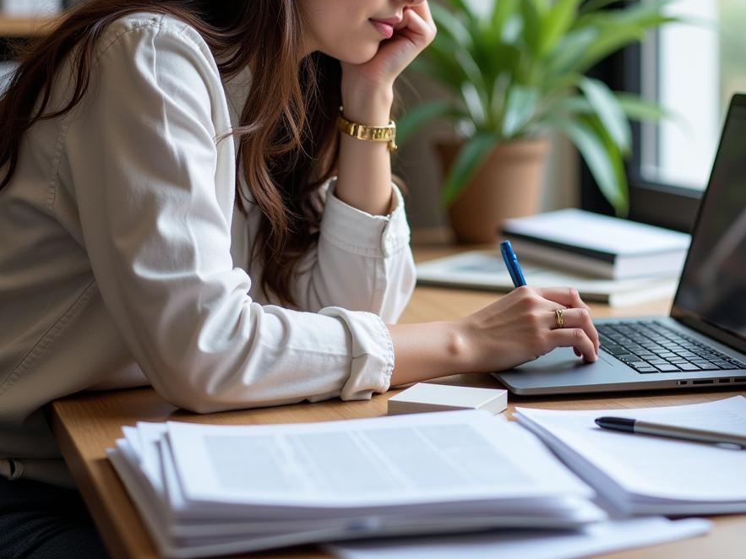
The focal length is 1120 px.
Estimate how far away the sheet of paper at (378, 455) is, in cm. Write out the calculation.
Opposite edges: (175, 465), (554, 457)
Actual span ≈ 24.9 cm
Apparent span = √((554 - 175)² + (465 - 457)²) = 379 px
Depth = focal length × actual span / apparent span = 1120 × 24.9 / 379 = 73.6 cm
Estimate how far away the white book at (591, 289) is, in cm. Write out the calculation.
Opposite edges: (418, 263), (674, 293)
Actual span ≈ 36.1 cm
Apparent span = √((674 - 418)² + (293 - 263)²) = 258 px
Depth = focal length × actual span / apparent span = 1120 × 36.1 / 258 = 156.7 cm
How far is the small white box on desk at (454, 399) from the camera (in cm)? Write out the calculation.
Opposite edges: (388, 399), (507, 399)
Actual span ≈ 10.1 cm
Apparent span = 507 - 388 = 119 px
Depth = focal length × actual span / apparent span = 1120 × 10.1 / 119 = 95.1 cm
